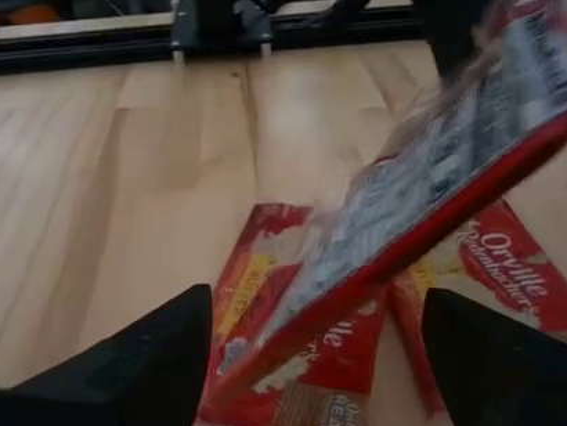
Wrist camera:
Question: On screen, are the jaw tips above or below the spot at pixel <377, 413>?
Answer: In the picture, the jaw tips are above the spot at pixel <377, 413>.

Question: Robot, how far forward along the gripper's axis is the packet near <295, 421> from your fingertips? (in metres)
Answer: Approximately 0.064 metres.

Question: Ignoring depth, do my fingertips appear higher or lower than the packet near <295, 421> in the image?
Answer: The fingertips are higher in the image.

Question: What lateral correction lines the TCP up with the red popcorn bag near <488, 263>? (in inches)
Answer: About 4.5 inches to the right.

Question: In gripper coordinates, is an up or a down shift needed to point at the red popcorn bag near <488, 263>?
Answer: The gripper should go down.

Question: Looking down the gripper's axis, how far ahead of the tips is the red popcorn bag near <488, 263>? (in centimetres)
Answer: 15.1 centimetres along the approach axis.

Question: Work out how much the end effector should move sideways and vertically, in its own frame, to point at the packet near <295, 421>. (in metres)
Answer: Move 0.005 metres to the left and 0.095 metres down.

